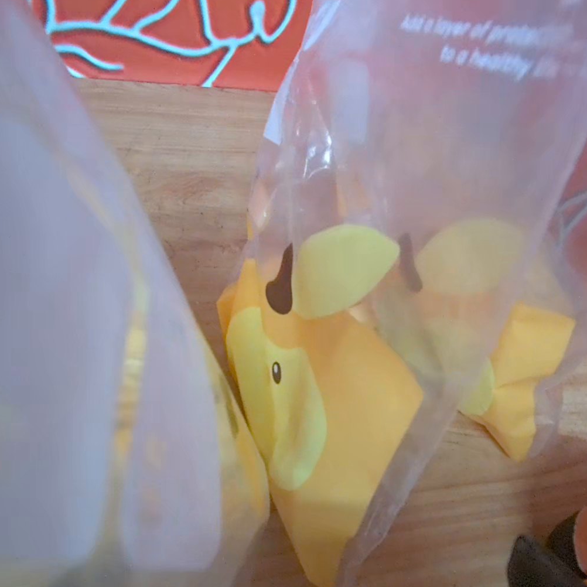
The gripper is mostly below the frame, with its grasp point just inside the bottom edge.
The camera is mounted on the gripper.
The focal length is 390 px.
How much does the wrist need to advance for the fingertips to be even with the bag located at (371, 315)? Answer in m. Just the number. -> 0.030
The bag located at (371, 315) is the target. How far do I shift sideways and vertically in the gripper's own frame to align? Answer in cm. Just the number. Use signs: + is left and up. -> [-1.3, 4.7]
